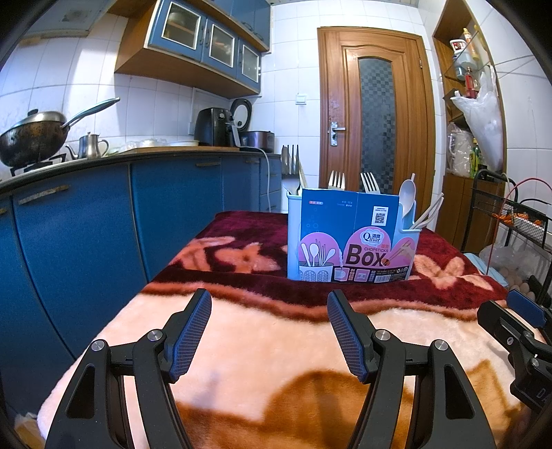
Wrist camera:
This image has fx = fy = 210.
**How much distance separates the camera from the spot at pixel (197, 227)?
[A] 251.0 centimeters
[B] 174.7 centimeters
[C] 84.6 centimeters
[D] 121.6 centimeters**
[C] 84.6 centimeters

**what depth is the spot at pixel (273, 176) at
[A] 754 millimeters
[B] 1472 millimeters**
[B] 1472 millimeters

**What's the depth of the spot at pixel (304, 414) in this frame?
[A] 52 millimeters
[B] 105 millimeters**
[B] 105 millimeters

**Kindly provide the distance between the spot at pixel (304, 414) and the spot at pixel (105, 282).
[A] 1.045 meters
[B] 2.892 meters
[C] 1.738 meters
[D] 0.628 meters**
[D] 0.628 meters

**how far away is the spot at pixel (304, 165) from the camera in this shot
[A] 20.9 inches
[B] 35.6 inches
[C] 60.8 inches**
[C] 60.8 inches

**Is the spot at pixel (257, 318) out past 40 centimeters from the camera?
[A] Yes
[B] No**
[B] No

